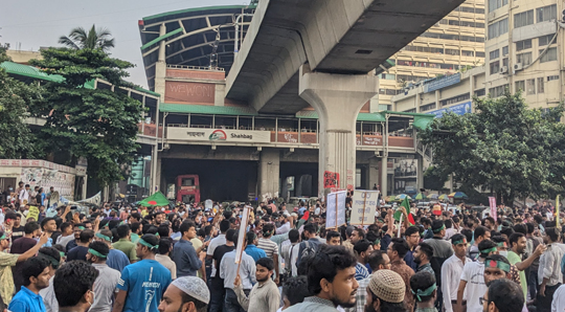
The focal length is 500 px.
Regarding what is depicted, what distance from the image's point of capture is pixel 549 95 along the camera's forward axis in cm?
4175

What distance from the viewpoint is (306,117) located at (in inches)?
1536

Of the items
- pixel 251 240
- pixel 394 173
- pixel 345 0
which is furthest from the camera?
pixel 394 173

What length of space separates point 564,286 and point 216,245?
492cm

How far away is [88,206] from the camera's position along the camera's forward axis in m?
20.7

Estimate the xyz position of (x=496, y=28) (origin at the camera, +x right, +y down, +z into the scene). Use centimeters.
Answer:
(1996, -1185, 4671)

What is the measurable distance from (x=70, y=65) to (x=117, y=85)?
10.4 feet

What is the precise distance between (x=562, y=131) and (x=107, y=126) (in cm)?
2932

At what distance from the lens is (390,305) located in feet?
9.67

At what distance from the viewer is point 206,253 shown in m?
8.39

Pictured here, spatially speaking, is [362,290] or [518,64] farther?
[518,64]

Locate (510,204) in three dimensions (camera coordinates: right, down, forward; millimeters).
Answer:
(15199, 3252, 33209)

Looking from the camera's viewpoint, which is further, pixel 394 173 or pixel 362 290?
pixel 394 173

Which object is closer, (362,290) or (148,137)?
(362,290)

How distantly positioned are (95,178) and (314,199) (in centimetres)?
1267

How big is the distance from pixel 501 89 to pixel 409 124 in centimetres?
1207

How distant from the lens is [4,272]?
215 inches

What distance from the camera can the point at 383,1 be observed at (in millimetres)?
13751

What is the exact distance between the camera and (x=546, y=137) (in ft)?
107

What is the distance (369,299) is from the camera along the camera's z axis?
3122mm

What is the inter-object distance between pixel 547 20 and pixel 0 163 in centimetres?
4115

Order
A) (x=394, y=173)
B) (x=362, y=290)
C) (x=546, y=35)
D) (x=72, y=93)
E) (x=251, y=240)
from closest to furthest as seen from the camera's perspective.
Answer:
(x=362, y=290), (x=251, y=240), (x=72, y=93), (x=546, y=35), (x=394, y=173)

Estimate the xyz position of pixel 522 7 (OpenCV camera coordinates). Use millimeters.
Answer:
(20782, -12803, 43334)
